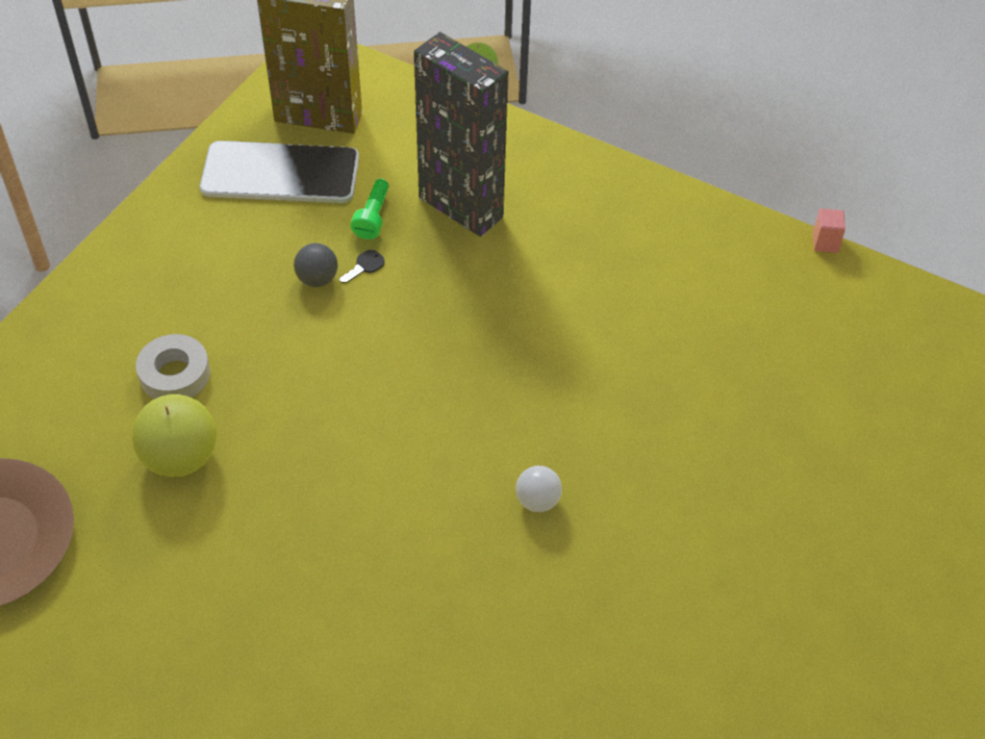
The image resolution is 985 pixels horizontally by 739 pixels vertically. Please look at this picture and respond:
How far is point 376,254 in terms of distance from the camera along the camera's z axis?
4.591ft

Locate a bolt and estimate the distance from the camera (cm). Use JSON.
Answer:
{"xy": [369, 216], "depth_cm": 139.5}

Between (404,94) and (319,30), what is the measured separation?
0.547ft

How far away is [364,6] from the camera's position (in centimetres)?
305.1

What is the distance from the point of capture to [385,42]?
9.776 feet

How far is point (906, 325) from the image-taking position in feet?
4.463

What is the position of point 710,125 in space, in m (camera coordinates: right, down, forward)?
(0.440, -0.493, 2.844)

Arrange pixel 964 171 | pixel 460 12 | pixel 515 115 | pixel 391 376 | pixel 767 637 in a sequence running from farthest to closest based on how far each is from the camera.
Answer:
pixel 460 12 > pixel 964 171 > pixel 515 115 > pixel 391 376 > pixel 767 637

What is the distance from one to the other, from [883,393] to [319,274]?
543mm

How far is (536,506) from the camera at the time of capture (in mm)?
1203

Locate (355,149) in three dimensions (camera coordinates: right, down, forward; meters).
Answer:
(-0.144, -0.231, 1.481)

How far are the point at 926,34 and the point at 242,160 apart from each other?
6.653ft

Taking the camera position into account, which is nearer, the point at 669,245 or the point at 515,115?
the point at 669,245

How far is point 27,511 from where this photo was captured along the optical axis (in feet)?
3.981

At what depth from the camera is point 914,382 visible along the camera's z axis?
1.319m

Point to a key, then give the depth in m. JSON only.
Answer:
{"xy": [366, 264], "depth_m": 1.392}

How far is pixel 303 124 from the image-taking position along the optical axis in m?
1.510

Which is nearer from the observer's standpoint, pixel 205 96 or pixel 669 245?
pixel 669 245

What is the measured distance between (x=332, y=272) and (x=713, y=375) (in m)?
0.376
